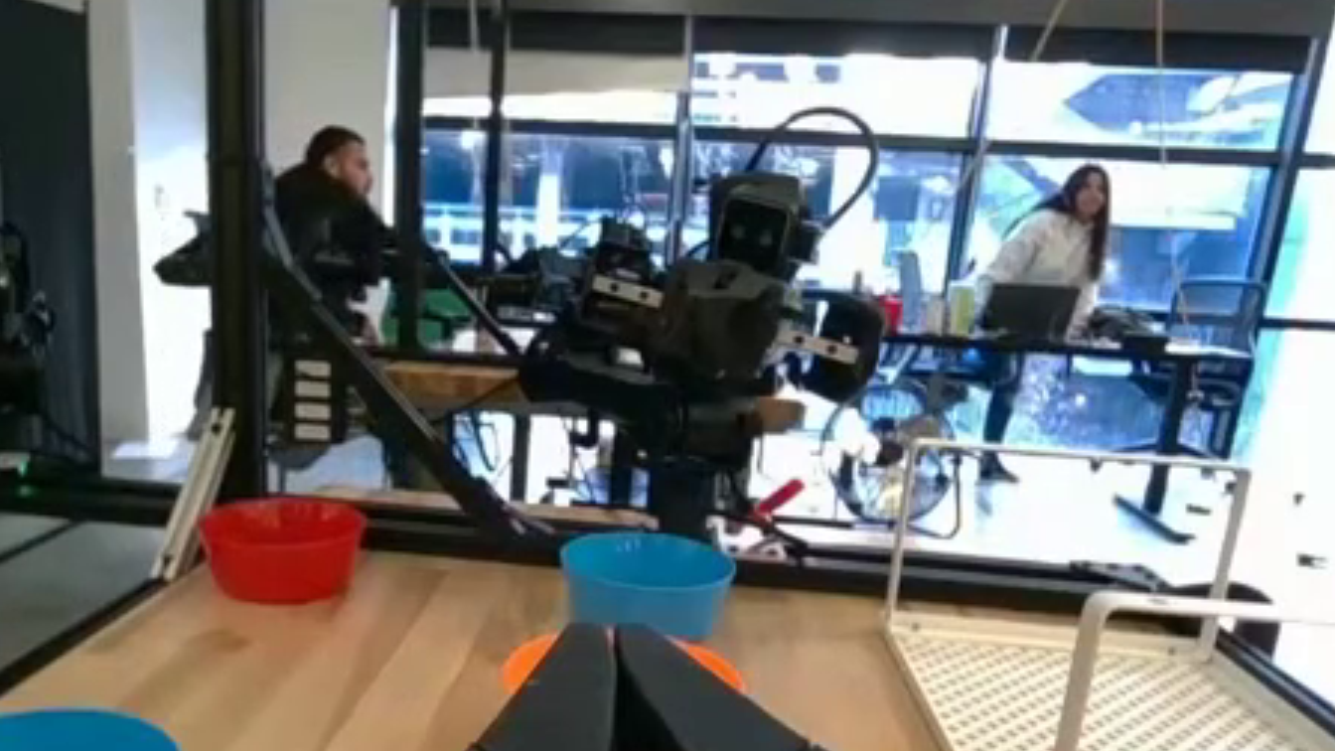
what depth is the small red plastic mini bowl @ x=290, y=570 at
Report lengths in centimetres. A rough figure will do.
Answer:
Roughly 66 cm from the viewpoint.
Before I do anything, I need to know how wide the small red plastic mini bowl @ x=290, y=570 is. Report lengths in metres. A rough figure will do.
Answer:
I'd put it at 0.10 m.
